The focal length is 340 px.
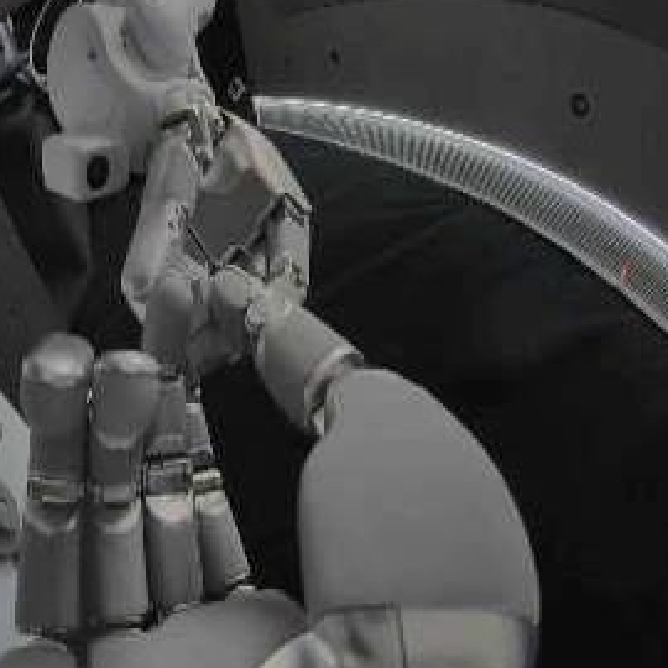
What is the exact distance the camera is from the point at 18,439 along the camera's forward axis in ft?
0.782

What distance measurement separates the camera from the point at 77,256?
1137 mm

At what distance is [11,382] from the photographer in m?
0.270

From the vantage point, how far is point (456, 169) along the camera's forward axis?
125.4cm

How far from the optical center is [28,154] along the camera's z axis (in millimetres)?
837

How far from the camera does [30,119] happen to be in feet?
2.599

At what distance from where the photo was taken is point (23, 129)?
0.784m

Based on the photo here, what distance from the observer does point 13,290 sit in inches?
14.20

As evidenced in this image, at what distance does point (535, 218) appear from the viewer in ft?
3.600
